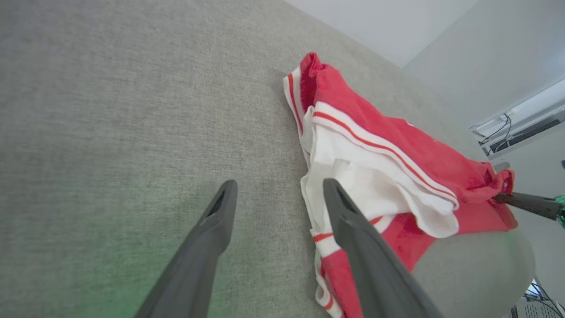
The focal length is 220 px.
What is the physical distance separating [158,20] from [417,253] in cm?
26.5

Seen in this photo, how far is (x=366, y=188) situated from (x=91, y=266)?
0.501ft

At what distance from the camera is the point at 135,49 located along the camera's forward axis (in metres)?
0.14

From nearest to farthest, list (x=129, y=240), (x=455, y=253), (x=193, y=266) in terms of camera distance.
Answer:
(x=193, y=266) < (x=129, y=240) < (x=455, y=253)

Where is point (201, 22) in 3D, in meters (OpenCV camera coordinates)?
(-0.069, -0.109, 0.185)

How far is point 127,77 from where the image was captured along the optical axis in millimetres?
129

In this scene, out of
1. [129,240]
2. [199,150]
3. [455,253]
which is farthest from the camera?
[455,253]

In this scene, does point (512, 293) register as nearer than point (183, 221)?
No

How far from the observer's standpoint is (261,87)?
0.18 metres

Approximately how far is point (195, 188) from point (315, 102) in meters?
0.09

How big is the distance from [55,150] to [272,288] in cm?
12.8

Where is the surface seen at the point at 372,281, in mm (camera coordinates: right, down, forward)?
(26, 37, 61)

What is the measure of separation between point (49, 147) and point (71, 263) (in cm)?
5.4

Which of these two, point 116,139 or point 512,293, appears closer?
point 116,139

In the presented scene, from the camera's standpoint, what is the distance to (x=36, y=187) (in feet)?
0.29

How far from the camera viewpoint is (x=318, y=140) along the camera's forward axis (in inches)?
5.60

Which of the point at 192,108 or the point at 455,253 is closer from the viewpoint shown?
the point at 192,108

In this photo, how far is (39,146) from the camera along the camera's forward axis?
0.09 meters

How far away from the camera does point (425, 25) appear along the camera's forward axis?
0.63 metres

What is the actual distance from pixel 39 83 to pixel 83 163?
5.1 cm

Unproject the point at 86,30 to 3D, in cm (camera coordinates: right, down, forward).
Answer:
(-12.2, -7.6, 13.1)

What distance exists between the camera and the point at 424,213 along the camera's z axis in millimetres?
166

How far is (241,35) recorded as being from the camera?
0.20m
